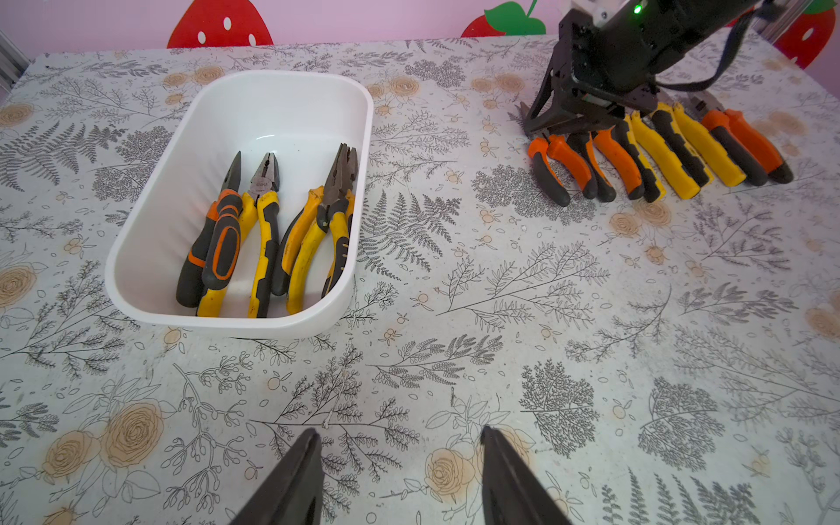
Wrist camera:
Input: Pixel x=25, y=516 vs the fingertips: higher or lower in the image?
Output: lower
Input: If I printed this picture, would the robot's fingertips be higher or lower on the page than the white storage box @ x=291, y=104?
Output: lower
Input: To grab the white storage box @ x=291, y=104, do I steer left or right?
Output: left
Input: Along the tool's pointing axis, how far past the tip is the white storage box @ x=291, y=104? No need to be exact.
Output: approx. 11 in
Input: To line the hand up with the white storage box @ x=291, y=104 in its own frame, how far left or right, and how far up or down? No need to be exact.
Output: left by 5 in, up by 4 in
